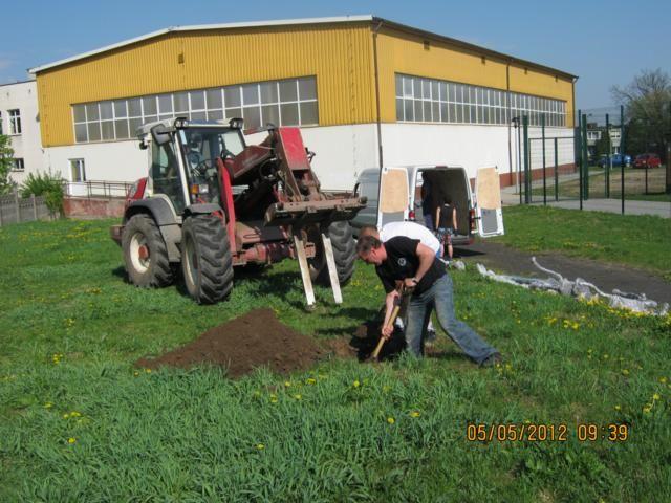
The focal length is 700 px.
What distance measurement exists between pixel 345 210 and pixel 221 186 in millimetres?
2149

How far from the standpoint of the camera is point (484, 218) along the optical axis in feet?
48.3

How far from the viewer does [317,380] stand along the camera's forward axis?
5723 millimetres

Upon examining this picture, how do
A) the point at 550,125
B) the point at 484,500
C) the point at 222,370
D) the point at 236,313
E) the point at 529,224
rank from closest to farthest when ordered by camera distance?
the point at 484,500 → the point at 222,370 → the point at 236,313 → the point at 529,224 → the point at 550,125

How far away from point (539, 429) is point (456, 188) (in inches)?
427

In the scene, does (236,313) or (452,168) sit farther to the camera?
(452,168)

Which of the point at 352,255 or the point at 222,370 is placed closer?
the point at 222,370

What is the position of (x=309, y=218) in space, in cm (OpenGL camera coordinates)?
(-33, 42, -888)

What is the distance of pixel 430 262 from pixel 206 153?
5685 millimetres

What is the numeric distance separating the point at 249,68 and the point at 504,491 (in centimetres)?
2785

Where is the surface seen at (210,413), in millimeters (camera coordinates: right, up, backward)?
(-919, -1188, -5113)

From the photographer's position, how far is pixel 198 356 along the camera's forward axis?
658 centimetres

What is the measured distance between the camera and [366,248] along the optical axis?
6070 millimetres

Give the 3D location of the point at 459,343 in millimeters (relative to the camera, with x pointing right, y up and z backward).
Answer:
(1116, -824, -6262)

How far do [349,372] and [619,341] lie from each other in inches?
112

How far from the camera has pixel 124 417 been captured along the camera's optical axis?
203 inches

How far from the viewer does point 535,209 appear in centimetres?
2325

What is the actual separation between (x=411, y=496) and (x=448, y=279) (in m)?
2.73

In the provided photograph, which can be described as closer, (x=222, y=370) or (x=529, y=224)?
(x=222, y=370)

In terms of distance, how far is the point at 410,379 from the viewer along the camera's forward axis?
5.54 metres

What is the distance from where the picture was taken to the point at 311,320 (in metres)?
8.51

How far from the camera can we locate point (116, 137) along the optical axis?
117 feet

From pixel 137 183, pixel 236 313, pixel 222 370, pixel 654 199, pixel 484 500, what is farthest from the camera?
pixel 654 199
